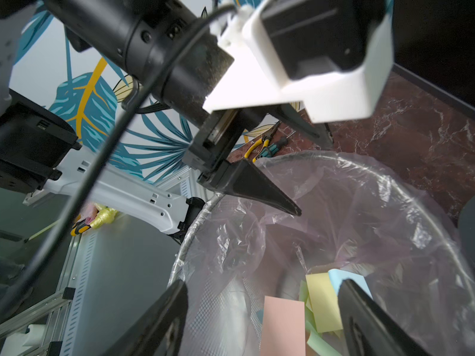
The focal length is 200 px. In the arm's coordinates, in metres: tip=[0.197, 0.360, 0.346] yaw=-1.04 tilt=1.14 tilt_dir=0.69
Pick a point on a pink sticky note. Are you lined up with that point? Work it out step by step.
Pink sticky note: pixel (283, 339)
Spot straight below the gripper: (321, 322)
Error right in the image ~ -0.038 m
Error up in the image ~ -0.018 m
Image right, in the arm's axes = (cos(yaw), sin(yaw)) = (cos(-1.04), sin(-1.04)) = (0.506, -0.862)
Image up, in the arm's axes = (-sin(yaw), cos(yaw)) = (0.862, 0.506)
Move = error right * image right + error up * image up = -0.038 * (0.506, -0.862) + (-0.018) * (0.862, 0.506) = (-0.035, 0.024) m
New position = tip + move = (0.197, 0.360) + (-0.035, 0.024) = (0.162, 0.384) m
Length of the move = sqrt((-0.035)**2 + 0.024**2) = 0.042 m
Lined up (within 0.02 m)? 0.042 >= 0.02, so no
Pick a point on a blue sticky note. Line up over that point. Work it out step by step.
Blue sticky note: pixel (337, 275)
Spot straight below the gripper: (321, 322)
Error right in the image ~ 0.033 m
Error up in the image ~ 0.052 m
Image right, in the arm's axes = (cos(yaw), sin(yaw)) = (cos(-1.04), sin(-1.04)) = (0.506, -0.862)
Image up, in the arm's axes = (-sin(yaw), cos(yaw)) = (0.862, 0.506)
Move = error right * image right + error up * image up = 0.033 * (0.506, -0.862) + 0.052 * (0.862, 0.506) = (0.062, -0.002) m
New position = tip + move = (0.197, 0.360) + (0.062, -0.002) = (0.259, 0.358) m
Length of the move = sqrt(0.062**2 + (-0.002)**2) = 0.062 m
Lined up to begin with (within 0.02 m)? 0.062 >= 0.02, so no
